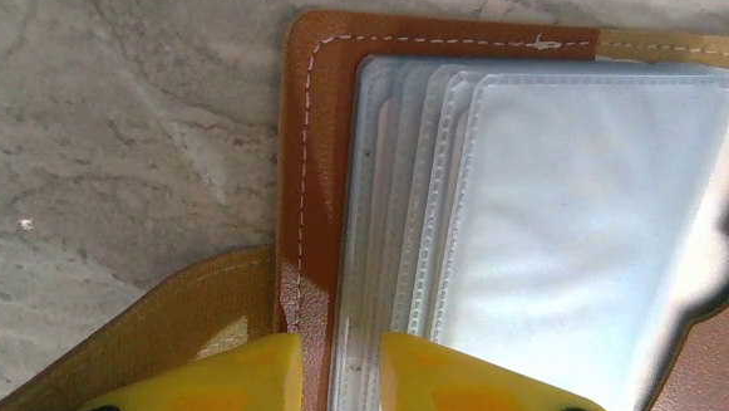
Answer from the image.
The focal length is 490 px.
Determine whether the card holder seen at (313, 161) is within 0.8 inches of the end-effector fingertips. Return a boolean.

False

